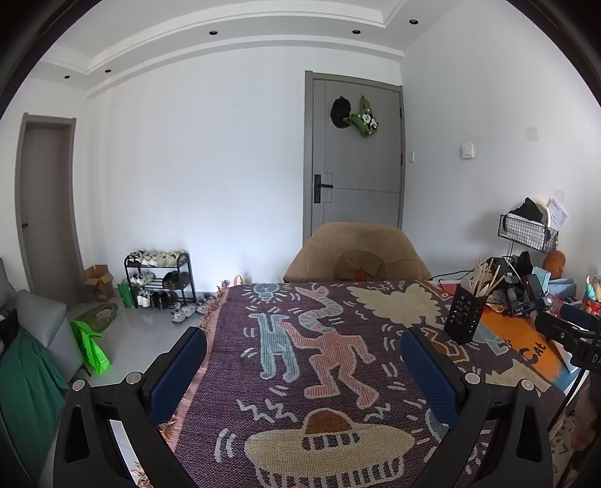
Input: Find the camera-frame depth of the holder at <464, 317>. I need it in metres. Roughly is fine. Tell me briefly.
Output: The depth of the holder at <464, 317> is 0.4 m.
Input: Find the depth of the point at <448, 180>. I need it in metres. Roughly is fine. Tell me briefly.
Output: The depth of the point at <448, 180> is 1.2 m.
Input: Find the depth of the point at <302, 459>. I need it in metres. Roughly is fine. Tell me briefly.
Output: The depth of the point at <302, 459> is 0.2 m.
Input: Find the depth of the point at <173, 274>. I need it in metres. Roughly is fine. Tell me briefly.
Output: The depth of the point at <173, 274> is 1.8 m.
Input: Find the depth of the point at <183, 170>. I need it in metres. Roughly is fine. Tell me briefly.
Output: The depth of the point at <183, 170> is 1.7 m.
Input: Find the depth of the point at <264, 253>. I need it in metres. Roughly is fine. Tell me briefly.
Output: The depth of the point at <264, 253> is 1.9 m.
